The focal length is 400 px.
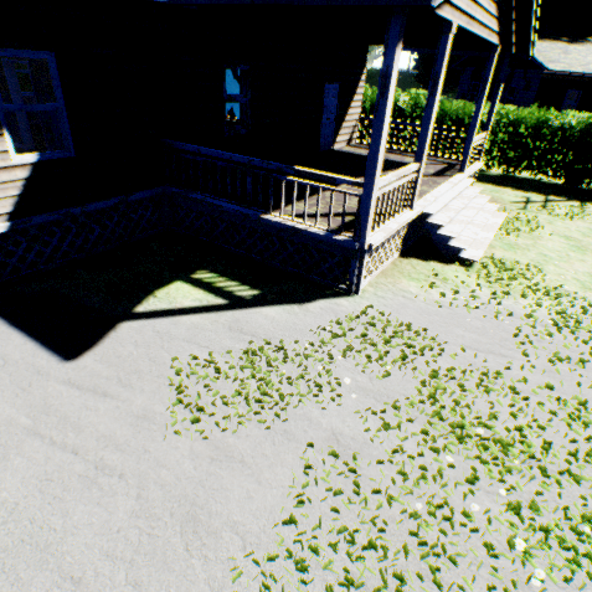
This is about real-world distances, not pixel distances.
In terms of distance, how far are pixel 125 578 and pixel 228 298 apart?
445 centimetres

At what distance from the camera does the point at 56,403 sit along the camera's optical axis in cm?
472

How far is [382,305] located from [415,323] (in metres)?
0.69

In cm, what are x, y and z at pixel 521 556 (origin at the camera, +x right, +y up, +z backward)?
(200, -230, -347)

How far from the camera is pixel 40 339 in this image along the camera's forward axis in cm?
574

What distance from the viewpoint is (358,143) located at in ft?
54.0

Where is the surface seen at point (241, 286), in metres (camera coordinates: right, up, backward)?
(-1.02, 0.19, -7.46)

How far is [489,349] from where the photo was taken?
6207 millimetres

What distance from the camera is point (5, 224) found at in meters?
6.56

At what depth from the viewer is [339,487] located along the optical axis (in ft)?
13.1

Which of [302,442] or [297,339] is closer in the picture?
[302,442]

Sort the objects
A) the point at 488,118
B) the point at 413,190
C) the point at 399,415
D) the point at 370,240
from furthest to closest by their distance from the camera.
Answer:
the point at 488,118 → the point at 413,190 → the point at 370,240 → the point at 399,415

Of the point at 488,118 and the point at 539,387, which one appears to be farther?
the point at 488,118

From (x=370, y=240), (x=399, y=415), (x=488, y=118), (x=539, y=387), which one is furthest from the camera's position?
(x=488, y=118)

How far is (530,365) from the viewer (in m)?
5.88

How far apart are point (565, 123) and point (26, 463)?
19.6 metres

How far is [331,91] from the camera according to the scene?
1381 cm

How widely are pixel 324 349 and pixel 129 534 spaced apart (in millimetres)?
3349

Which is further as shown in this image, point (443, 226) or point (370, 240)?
point (443, 226)

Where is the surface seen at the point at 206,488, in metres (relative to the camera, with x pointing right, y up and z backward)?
(-0.87, -1.89, -3.91)

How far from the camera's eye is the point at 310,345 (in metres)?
6.00

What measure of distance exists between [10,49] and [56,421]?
546 centimetres

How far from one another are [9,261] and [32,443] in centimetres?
409
